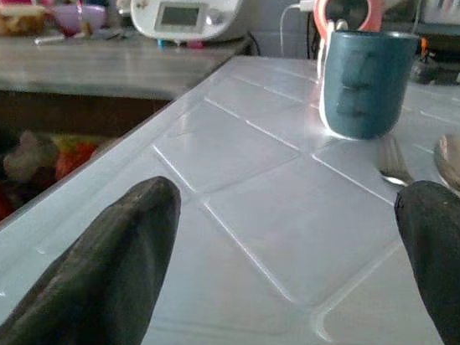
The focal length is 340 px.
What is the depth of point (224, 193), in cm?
22.1
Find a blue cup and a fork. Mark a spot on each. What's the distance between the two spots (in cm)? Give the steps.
Blue cup: at (367, 70), depth ≈ 28.5 cm
Fork: at (391, 163), depth ≈ 27.5 cm
Offset in the image plane ≈ 8.1 cm
Depth offset = 28.5 - 27.5 = 1.0 cm
Distance = sqrt(offset in the image plane^2 + depth offset^2) = sqrt(8.1^2 + 1.0^2) = 8.2 cm
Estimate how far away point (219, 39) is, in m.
0.850
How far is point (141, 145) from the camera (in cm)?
28.7
